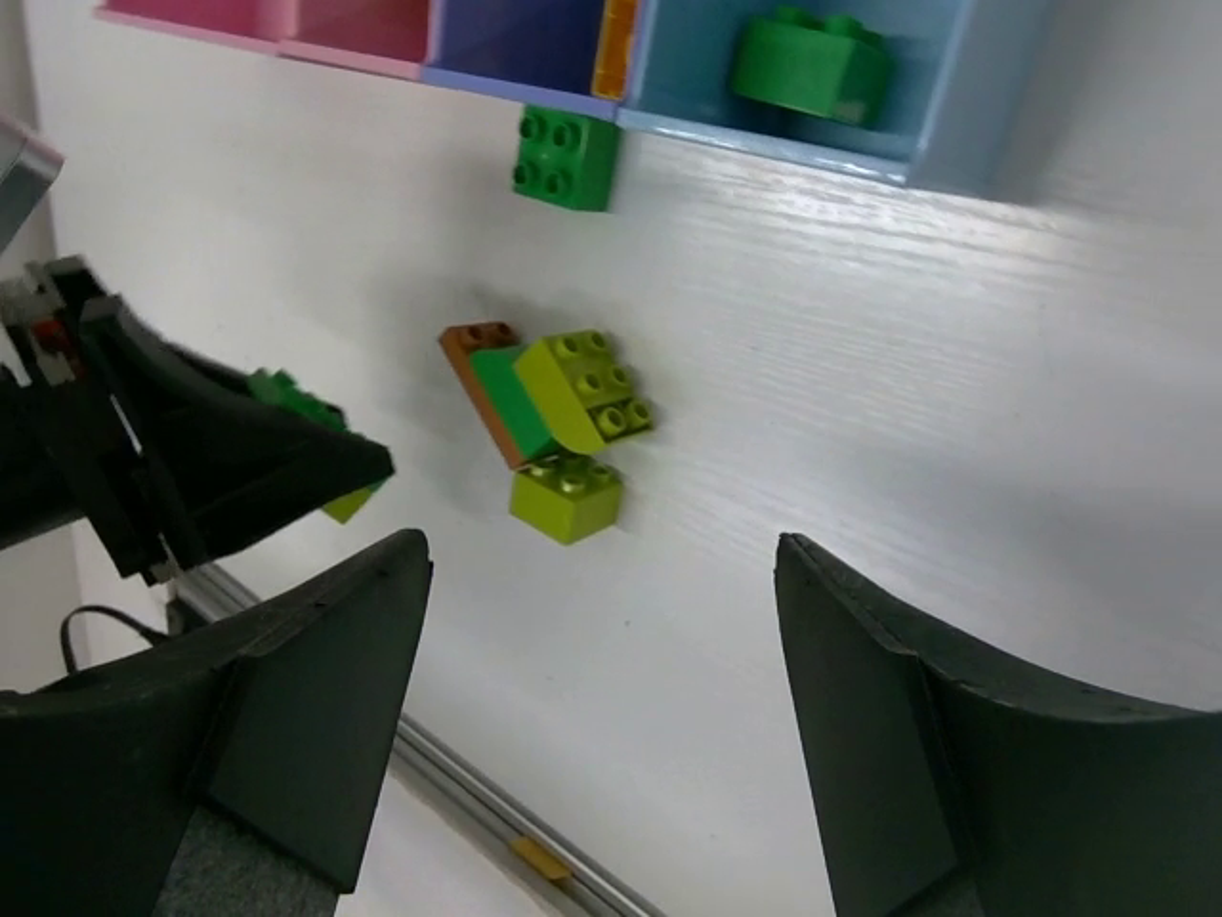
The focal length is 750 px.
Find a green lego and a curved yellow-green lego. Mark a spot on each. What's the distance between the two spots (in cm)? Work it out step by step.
Green lego: pixel (566, 151), depth ≈ 26.1 cm
Curved yellow-green lego: pixel (569, 373), depth ≈ 27.0 cm
Difference across the image ≈ 7.7 cm
Depth difference = 27.0 - 26.1 = 0.9 cm
Distance = √(difference across the image² + depth difference²) = √(7.7² + 0.9²) = 7.8 cm
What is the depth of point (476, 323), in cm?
30.5
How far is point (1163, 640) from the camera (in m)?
0.201
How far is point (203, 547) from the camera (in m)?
0.256
